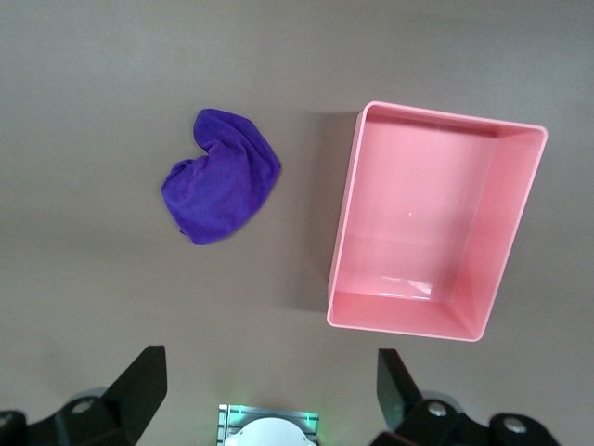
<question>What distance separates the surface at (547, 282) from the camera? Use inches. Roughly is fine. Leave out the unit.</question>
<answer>25</answer>
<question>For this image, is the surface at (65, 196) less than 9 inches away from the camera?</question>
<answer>no</answer>
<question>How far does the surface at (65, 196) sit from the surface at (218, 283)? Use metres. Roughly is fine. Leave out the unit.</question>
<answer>0.28</answer>
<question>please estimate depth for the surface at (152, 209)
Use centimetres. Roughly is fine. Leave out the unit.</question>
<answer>59</answer>
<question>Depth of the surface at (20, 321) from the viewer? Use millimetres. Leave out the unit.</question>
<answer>640</answer>
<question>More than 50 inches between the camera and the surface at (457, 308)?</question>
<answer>no</answer>
